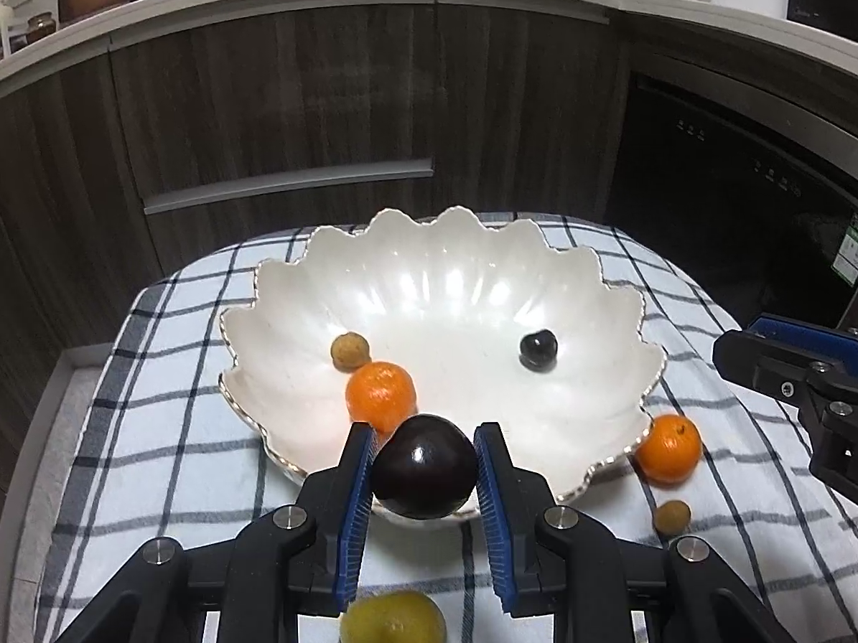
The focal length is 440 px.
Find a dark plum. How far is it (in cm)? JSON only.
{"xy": [423, 474], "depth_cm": 10.3}
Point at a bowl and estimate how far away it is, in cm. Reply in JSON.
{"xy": [443, 296], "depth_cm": 37.8}
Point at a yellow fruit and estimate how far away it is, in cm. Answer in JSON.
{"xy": [391, 633], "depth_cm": 14.7}
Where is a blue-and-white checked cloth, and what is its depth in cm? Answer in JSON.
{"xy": [164, 461], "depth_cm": 24.9}
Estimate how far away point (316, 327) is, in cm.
33.6
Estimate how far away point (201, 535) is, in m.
0.214
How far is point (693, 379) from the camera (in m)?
0.311
